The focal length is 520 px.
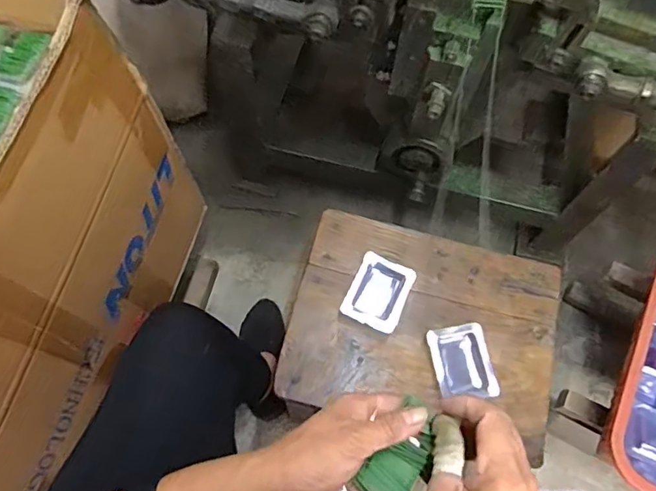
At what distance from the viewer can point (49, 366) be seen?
1.747 feet

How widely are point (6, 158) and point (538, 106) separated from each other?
1.200 meters

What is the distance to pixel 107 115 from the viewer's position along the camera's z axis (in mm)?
540

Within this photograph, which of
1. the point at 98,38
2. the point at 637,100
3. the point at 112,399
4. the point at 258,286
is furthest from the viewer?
the point at 258,286

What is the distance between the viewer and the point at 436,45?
70.1cm

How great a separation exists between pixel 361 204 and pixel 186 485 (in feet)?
2.922

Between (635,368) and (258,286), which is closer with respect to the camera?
(635,368)

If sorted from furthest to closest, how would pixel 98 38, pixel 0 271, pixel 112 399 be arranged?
pixel 112 399 → pixel 98 38 → pixel 0 271

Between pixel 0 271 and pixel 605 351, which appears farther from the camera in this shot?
pixel 605 351

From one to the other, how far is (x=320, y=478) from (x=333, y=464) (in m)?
0.012

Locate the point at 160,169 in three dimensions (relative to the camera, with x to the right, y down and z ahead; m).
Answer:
(-0.224, -0.101, 0.696)

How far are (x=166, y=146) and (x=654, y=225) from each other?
3.653 ft

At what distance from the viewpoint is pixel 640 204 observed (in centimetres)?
122.0

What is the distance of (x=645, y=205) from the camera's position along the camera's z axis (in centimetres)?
121.5

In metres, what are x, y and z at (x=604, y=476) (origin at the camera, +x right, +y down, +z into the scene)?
(0.553, 0.464, 1.016)

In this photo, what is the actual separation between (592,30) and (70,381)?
0.732 metres

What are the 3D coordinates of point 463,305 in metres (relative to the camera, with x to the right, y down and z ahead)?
(0.170, 0.075, 0.643)

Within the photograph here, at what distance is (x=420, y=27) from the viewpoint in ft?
2.265

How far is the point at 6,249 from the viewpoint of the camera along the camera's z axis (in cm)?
43.3

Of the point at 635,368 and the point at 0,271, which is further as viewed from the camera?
the point at 635,368

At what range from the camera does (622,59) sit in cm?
63.8

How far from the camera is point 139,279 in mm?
711

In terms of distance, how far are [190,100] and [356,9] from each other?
626 millimetres
